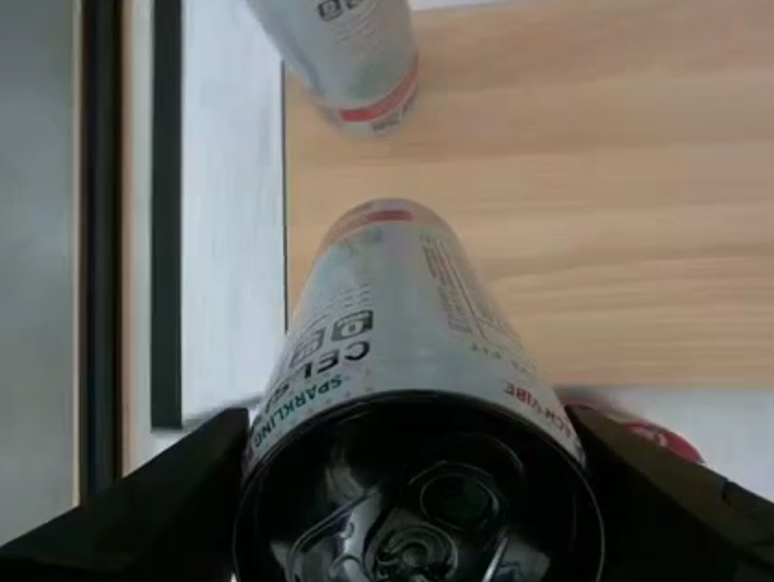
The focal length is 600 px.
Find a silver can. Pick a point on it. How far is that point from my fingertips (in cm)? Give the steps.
Where the fingertips would meet: pixel (390, 433), depth ≈ 11.0 cm
Silver can: pixel (408, 390), depth ≈ 8.1 cm
Ahead = object depth − fingertip depth = 8.1 − 11.0 = -2.9 cm
Right of the fingertips ≈ 0.0 cm
Down from the fingertips ≈ -1.1 cm
Straight-line distance = √(ahead² + right² + down²) = √((-2.9)² + 0.0² + (-1.1)²) = 3.1 cm
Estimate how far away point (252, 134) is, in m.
0.37
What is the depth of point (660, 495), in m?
0.07
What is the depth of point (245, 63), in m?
0.37
